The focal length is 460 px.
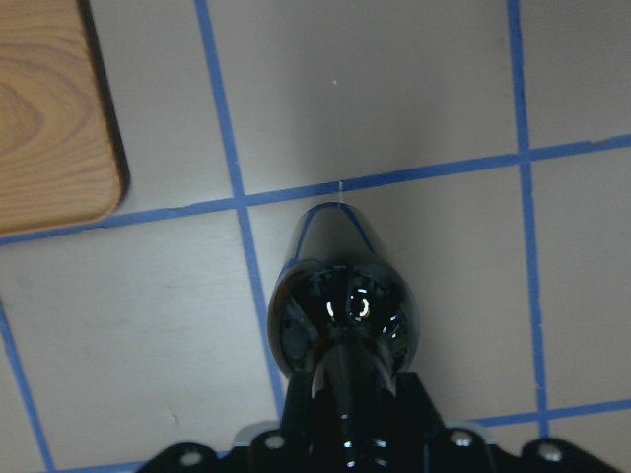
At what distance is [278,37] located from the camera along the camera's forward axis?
365 millimetres

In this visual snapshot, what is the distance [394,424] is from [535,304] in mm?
324

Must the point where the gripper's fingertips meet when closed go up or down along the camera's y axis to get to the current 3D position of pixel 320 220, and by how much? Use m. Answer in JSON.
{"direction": "up", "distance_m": 0.071}

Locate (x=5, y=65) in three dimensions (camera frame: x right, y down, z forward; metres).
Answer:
(-0.259, -0.140, 0.373)

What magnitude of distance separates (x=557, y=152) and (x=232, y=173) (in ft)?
0.89

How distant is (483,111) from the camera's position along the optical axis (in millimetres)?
372

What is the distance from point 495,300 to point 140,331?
322mm

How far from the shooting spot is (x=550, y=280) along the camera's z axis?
398mm

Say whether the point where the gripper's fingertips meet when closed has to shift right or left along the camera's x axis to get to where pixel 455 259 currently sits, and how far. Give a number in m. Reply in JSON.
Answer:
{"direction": "right", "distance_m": 0.106}

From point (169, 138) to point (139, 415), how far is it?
264mm

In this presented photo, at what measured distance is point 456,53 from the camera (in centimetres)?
36.3

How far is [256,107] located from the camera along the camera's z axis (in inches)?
14.81

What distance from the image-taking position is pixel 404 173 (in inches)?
15.10

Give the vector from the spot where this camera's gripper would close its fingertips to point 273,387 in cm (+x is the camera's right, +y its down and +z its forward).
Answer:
(-5.5, 8.4, 26.6)

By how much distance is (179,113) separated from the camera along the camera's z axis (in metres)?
0.38

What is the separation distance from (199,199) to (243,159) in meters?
0.05

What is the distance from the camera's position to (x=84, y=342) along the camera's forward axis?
1.387 feet

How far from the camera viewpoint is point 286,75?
37.0 centimetres

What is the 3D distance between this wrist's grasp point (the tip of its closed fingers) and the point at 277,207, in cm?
25.1

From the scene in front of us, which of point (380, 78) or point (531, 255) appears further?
point (531, 255)

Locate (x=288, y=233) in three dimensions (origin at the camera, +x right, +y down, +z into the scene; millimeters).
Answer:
(-27, -2, 396)

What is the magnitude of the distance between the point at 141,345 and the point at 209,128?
0.684 feet

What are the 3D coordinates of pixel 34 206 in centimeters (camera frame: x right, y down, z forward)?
(-25.0, -2.5, 39.7)

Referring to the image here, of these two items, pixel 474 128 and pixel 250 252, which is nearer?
pixel 474 128

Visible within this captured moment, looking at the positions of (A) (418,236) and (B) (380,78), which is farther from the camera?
(A) (418,236)
